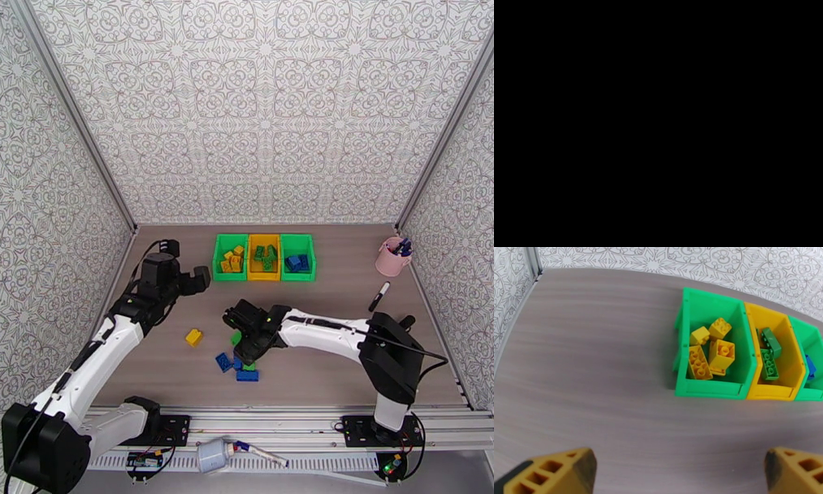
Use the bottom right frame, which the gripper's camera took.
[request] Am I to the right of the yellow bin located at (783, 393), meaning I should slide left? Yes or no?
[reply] no
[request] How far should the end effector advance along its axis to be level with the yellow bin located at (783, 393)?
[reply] roughly 206 millimeters
